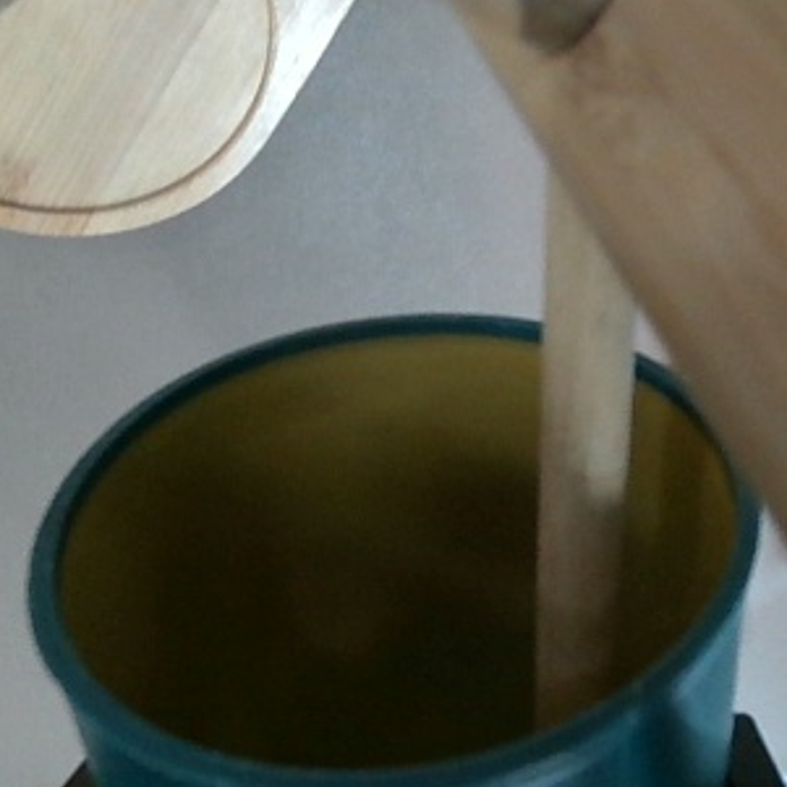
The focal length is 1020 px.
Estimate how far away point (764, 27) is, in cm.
6.6
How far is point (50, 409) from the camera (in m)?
0.384
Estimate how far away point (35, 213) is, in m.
0.315
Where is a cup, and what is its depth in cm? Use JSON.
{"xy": [281, 568], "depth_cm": 15.2}
